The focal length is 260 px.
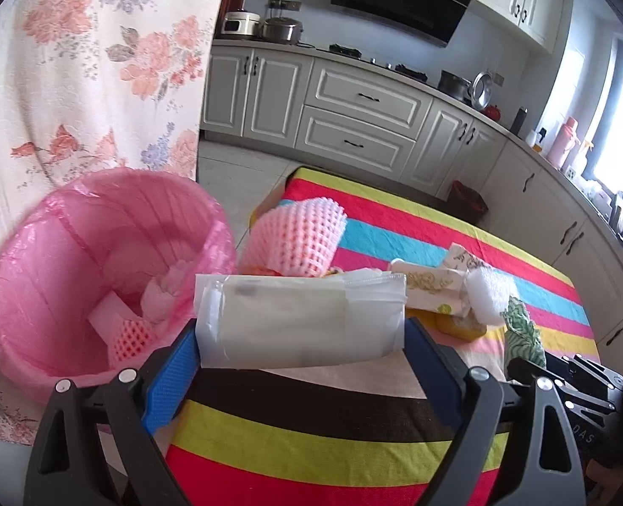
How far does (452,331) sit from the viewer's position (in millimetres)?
255

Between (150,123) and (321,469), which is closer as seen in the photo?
(321,469)

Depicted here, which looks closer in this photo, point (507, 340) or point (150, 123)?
point (507, 340)

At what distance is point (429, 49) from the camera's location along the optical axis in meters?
1.353

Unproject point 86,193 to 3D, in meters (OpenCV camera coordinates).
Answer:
(-0.248, -0.066, 0.204)

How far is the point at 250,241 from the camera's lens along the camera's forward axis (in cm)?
24.7

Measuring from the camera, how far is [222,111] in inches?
60.50

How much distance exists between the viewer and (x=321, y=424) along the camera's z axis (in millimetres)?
177

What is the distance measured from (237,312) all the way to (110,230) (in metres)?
0.270

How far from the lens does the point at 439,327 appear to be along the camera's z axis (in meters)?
0.262

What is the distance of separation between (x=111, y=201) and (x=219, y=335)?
0.821 ft

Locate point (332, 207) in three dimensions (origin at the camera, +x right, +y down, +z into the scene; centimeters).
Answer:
(2.2, -4.7, 26.5)

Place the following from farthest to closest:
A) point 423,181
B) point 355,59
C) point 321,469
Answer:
point 423,181
point 355,59
point 321,469

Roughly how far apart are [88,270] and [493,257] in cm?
64.9

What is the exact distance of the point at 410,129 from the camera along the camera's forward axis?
55.24 inches

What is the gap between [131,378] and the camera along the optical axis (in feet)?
0.207

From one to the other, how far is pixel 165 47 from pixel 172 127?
155 mm

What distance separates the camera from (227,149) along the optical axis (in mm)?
1695

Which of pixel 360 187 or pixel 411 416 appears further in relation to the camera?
pixel 360 187

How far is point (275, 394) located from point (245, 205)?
4.008 feet

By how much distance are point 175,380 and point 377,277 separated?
94 mm

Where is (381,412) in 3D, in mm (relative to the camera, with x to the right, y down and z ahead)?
(62, 139, 192)

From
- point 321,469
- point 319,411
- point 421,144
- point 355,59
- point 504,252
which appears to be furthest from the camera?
point 421,144
